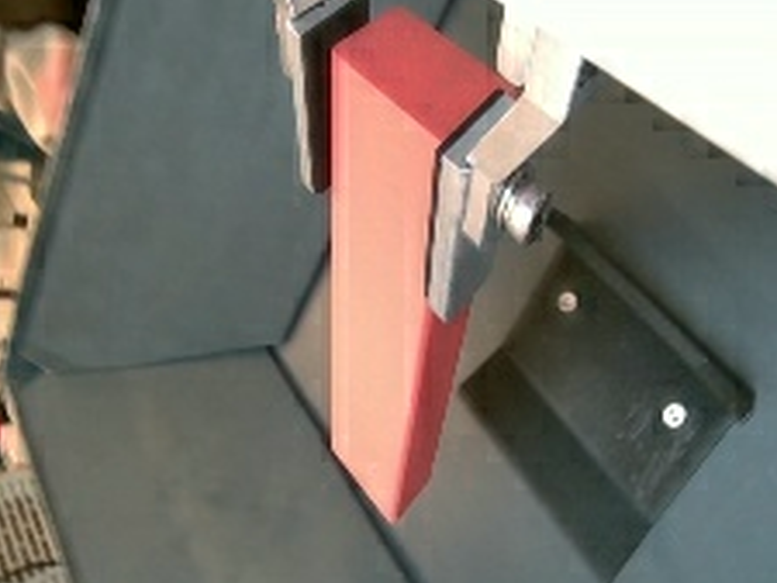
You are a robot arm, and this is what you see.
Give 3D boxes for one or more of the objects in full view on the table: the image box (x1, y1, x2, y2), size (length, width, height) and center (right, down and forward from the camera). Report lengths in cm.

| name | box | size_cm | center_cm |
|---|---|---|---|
| black metal bracket | [463, 214, 753, 583] | [11.5, 10.5, 6.7] | [11.3, 4.9, 30.5] |

